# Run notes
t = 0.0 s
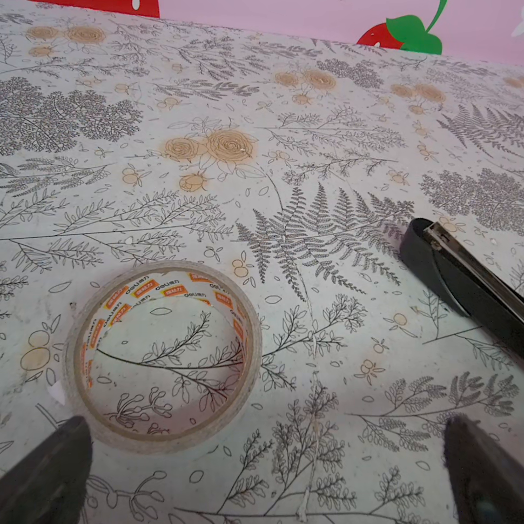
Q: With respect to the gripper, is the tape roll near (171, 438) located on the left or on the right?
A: Left.
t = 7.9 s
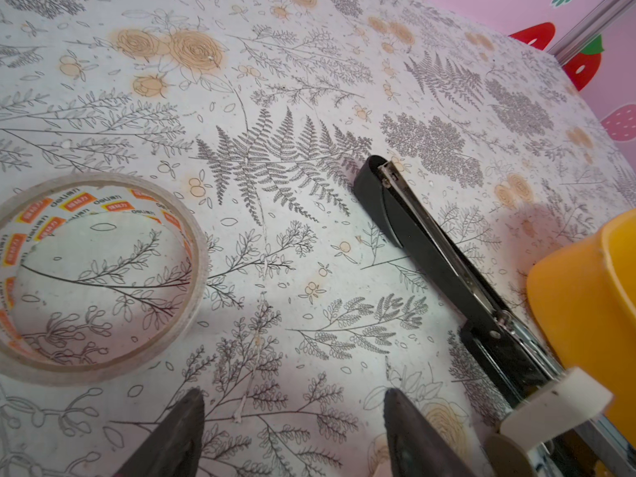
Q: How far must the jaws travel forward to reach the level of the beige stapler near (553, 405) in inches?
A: 1.1 in.
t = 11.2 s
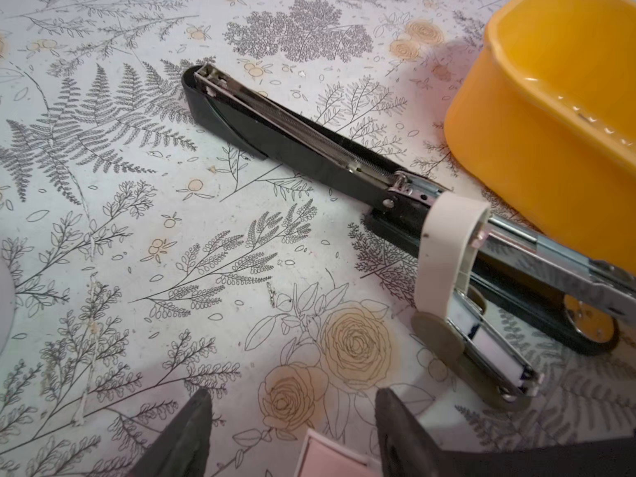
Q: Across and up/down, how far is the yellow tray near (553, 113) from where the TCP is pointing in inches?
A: Right 5.1 in, up 3.2 in.
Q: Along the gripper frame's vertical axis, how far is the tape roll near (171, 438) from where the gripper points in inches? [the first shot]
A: Down 2.0 in.
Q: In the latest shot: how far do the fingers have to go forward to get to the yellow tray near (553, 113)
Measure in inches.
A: 3.4 in.
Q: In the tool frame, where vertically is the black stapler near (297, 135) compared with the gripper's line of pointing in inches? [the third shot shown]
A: Up 2.7 in.
